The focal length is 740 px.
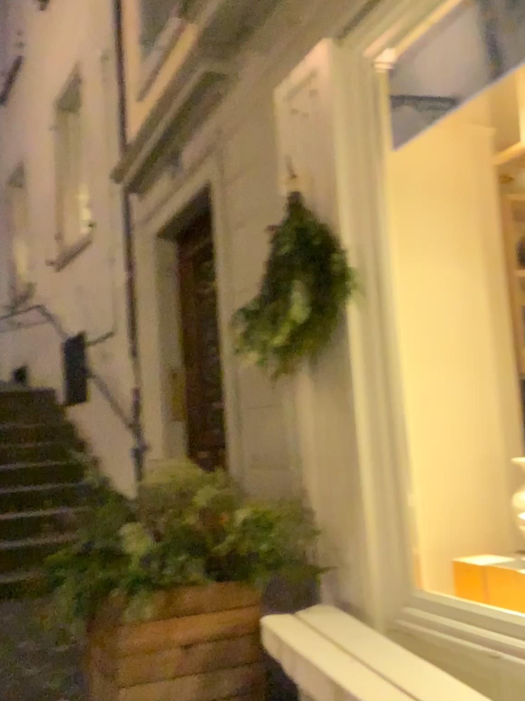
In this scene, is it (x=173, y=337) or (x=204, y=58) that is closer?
(x=204, y=58)

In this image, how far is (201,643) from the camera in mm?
2497

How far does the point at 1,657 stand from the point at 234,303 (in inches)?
77.4

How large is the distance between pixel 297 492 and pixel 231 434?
25.8 inches

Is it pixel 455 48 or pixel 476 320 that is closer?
pixel 455 48

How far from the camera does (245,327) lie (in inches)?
104

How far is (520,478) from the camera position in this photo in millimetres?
2661

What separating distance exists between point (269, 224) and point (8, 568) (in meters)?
2.97

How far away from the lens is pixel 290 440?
306 cm

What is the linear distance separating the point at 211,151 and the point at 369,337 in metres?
1.81

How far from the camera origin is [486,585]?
221cm

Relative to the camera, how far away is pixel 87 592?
254 centimetres

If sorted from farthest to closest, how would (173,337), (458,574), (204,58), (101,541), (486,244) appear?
(173,337) → (204,58) → (486,244) → (101,541) → (458,574)

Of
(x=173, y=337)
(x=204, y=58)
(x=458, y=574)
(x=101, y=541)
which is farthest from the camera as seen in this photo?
(x=173, y=337)

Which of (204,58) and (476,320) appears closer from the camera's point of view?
(476,320)

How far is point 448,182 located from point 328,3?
2.58 feet

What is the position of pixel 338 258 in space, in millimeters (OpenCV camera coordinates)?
(265, -321, 2586)

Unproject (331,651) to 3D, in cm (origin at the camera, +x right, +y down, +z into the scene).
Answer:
(20, 87, 215)

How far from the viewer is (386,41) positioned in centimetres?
251

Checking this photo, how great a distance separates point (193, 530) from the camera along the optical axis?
8.47 ft

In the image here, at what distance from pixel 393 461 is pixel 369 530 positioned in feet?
0.80

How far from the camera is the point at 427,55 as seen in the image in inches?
95.4

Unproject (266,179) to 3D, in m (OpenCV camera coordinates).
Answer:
(0.02, -0.75, 3.21)
